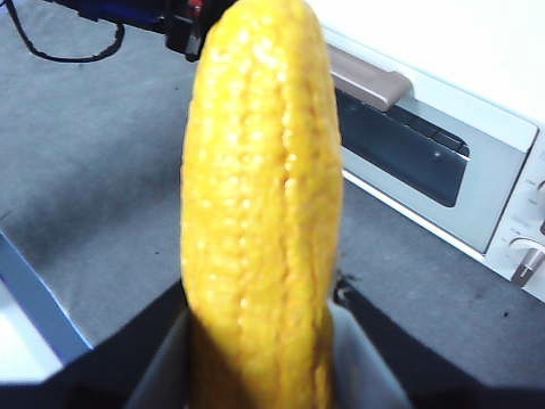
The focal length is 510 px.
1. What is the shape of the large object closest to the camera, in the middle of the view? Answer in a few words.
Long with a rounded tip
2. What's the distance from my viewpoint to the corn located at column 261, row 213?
100 mm.
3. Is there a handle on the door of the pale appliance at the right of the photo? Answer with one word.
Yes
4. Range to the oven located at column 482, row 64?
314 mm.
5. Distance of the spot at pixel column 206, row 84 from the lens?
104 mm.
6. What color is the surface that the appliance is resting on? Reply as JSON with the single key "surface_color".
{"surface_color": "gray"}
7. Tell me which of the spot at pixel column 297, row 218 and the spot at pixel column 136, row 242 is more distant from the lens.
The spot at pixel column 136, row 242.
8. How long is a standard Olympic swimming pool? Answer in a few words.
50 meters
